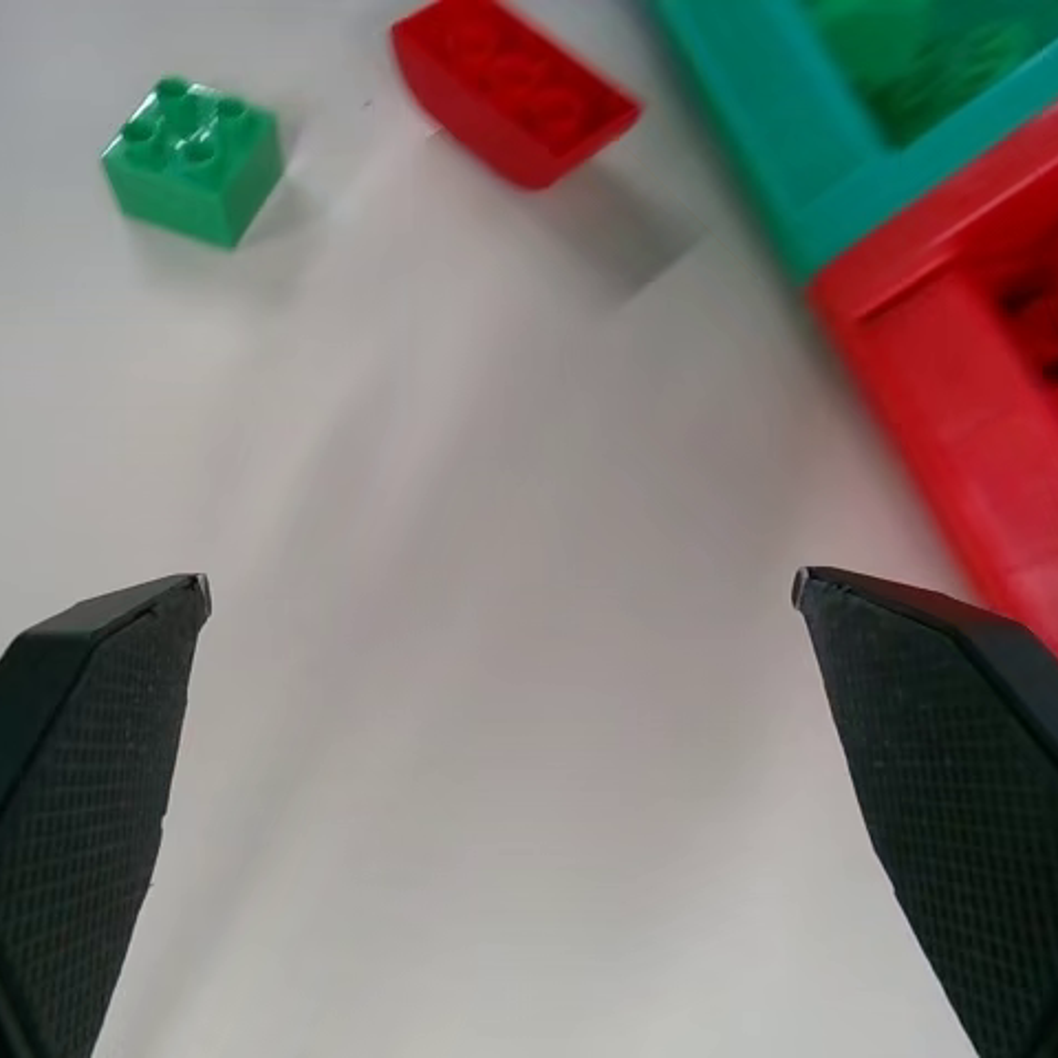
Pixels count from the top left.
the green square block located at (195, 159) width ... 4.0 centimetres
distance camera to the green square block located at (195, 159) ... 21.3 centimetres
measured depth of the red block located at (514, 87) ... 22.4 centimetres
